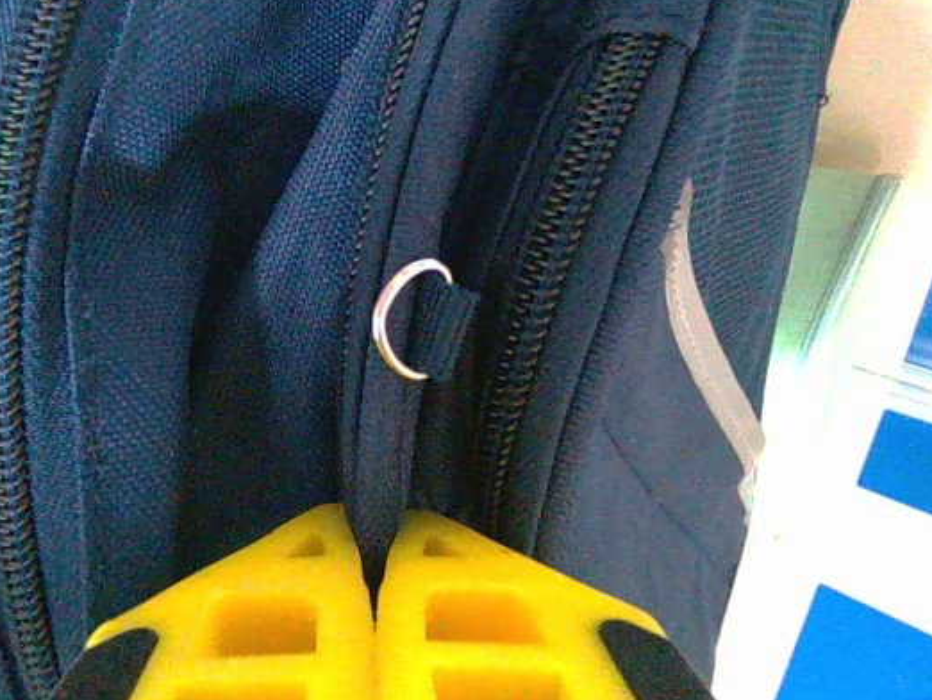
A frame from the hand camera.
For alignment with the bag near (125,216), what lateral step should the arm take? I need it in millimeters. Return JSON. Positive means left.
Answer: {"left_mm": 33}
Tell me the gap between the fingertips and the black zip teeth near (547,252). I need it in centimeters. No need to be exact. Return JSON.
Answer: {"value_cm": 4}
